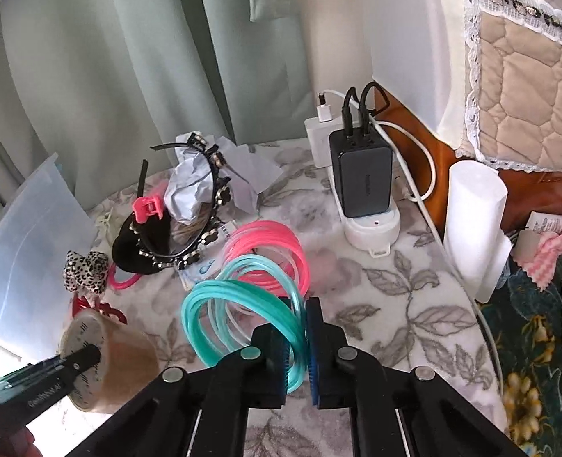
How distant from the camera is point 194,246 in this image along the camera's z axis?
213mm

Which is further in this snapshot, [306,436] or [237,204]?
[237,204]

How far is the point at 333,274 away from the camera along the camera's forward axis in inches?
8.21

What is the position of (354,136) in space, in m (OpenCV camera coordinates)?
(0.054, -0.069, 0.175)

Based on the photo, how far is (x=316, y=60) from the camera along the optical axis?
29.9cm

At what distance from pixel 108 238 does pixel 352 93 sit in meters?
0.356

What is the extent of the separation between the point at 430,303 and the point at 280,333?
14.1cm

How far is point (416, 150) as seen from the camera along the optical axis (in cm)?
20.5

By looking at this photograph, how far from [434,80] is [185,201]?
0.243 m

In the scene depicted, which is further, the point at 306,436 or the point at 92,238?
the point at 92,238

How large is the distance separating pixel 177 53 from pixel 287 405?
0.375m

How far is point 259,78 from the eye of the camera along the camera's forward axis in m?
0.296

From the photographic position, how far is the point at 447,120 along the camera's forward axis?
152 millimetres

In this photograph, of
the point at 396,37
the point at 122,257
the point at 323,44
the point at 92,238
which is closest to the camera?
the point at 396,37

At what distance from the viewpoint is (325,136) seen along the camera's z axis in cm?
24.4

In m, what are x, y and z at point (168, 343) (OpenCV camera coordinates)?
(-0.105, 0.104, 0.198)

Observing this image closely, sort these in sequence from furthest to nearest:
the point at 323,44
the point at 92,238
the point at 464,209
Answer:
the point at 92,238 → the point at 323,44 → the point at 464,209

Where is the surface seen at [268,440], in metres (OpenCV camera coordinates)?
(-0.011, 0.145, 0.128)

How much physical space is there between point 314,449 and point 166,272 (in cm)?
22.5

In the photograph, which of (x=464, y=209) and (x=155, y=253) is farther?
(x=155, y=253)

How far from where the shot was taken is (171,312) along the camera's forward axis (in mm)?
220

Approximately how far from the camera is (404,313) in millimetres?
169

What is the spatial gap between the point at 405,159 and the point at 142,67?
0.341m
